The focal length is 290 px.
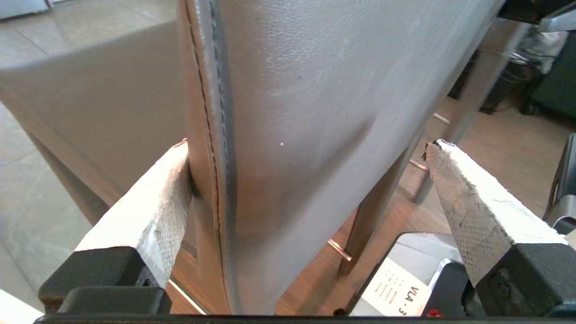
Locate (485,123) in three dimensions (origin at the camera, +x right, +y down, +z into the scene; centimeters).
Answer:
(94.1, -20.2, 138.1)

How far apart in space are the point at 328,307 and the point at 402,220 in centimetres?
39.2

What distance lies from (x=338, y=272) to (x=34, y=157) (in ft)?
3.48

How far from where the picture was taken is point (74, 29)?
1.70 meters

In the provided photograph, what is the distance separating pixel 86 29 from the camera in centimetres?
170.9

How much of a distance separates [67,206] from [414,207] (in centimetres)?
109.4

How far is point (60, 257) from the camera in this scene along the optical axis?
75.3cm

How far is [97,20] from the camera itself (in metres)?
1.79

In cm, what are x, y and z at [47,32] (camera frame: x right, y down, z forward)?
(-134.6, -75.0, 162.4)

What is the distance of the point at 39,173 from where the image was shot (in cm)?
93.5

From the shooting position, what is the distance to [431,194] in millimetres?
1043

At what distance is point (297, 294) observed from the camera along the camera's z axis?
747 mm

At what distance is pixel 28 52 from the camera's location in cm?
146.1

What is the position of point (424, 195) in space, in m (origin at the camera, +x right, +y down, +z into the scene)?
(0.466, 0.100, 0.999)

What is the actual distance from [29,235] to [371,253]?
94.8cm

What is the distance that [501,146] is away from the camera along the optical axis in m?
1.28
